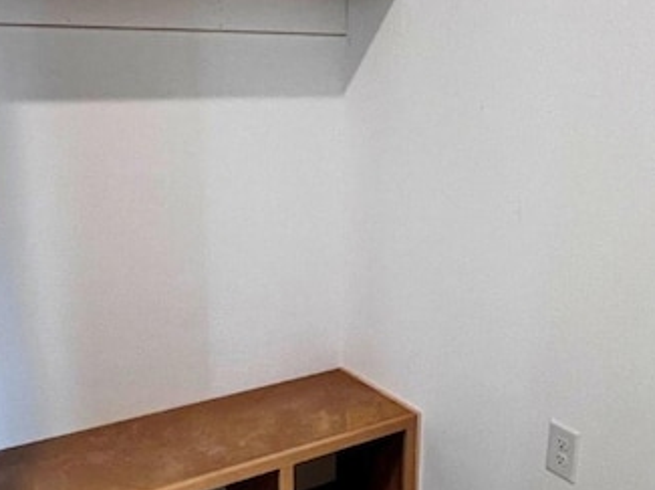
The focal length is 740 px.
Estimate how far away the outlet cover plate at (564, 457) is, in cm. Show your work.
Opposite edges: (563, 425), (558, 479)
Actual size: about 11.4 cm
Size in the image = sqrt((563 - 558)^2 + (479 - 425)^2) = 54 px
Distance from the camera = focal length * actual size / size in the image = 740 * 11.4 / 54 = 156.2 cm
